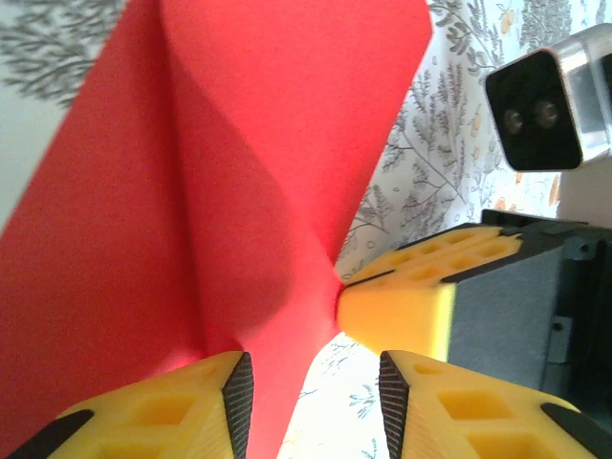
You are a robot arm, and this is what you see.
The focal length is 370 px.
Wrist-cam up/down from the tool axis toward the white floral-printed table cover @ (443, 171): up
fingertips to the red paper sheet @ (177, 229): 0.049 m
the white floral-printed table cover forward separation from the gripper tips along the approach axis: 0.123 m
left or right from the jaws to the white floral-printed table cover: right
